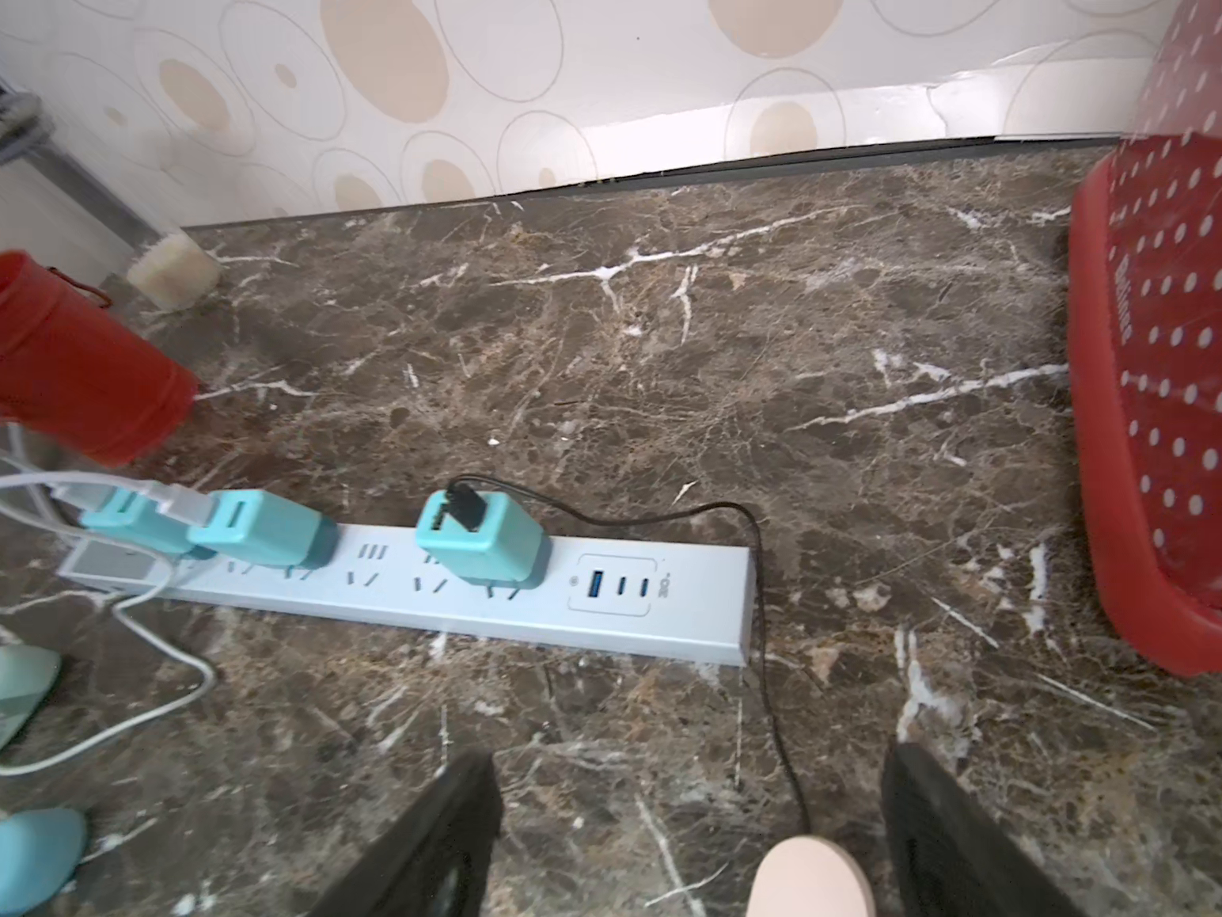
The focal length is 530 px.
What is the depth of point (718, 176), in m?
0.447
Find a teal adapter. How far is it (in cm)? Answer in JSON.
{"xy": [260, 529], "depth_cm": 25.8}
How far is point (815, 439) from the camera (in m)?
0.296
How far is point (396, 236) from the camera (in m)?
0.495
